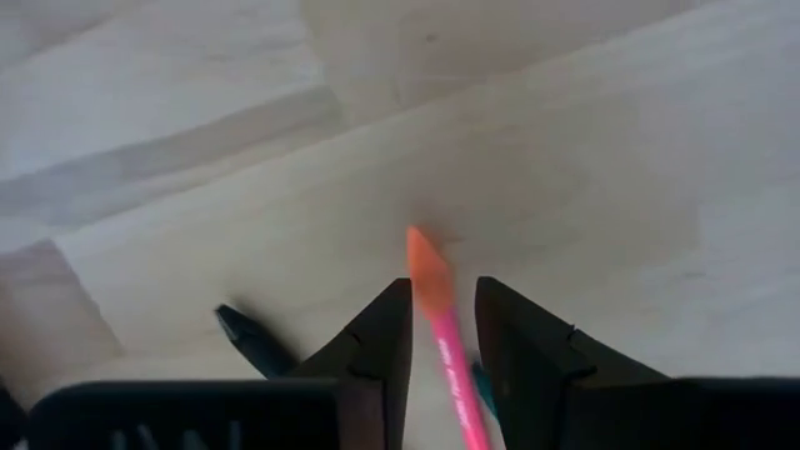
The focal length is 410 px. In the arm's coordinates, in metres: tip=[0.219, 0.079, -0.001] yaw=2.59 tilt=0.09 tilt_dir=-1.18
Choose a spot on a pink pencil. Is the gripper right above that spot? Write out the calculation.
Pink pencil: at (431, 279)
Spot straight below the gripper: (440, 278)
Gap right in the picture ≈ -0.003 m
Gap up in the picture ≈ -0.001 m
Picture right, in the arm's axes = (cos(yaw), sin(yaw)) = (cos(2.59), sin(2.59)) = (-0.852, 0.524)
Picture up, in the arm's axes = (-sin(yaw), cos(yaw)) = (-0.524, -0.852)
Move = gap right · picture right + gap up · picture up = -0.003 · (-0.852, 0.524) + (-0.001) · (-0.524, -0.852) = (0.003, -0.001) m
Target = tip + move = (0.219, 0.079) + (0.003, -0.001) = (0.222, 0.078) m
Distance to move = √(0.003² + (-0.001)²) = 0.003 m
Lined up (within 0.02 m)? 0.003 < 0.02, so yes
